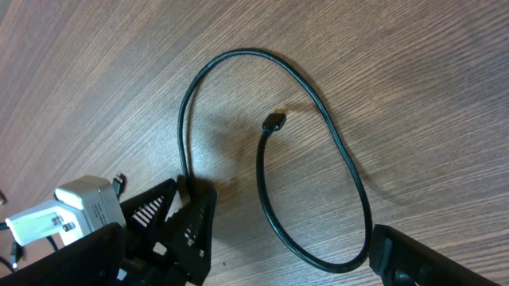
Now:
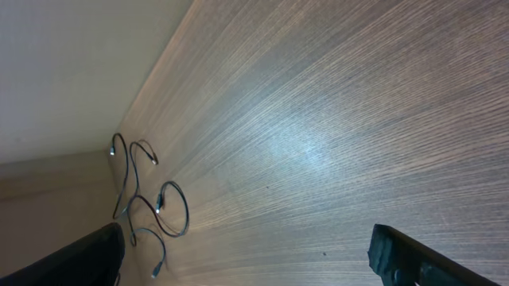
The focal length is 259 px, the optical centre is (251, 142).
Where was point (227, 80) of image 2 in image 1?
[83, 83]
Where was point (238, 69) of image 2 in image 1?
[95, 68]
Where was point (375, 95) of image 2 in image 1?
[246, 84]
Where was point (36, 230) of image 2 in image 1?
out of view
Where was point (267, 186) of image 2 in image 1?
hidden
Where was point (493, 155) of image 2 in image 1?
[352, 130]
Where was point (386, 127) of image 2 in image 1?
[261, 116]
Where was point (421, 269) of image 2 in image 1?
on the gripper
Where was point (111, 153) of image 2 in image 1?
out of view
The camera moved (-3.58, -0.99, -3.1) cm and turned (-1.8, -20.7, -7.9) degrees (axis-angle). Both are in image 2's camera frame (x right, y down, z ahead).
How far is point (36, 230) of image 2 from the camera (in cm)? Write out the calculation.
In image 1: out of view, so can't triangulate
Depth ~ 78.2 cm
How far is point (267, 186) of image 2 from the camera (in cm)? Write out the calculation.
In image 1: hidden, so can't triangulate
Depth ~ 38.7 cm
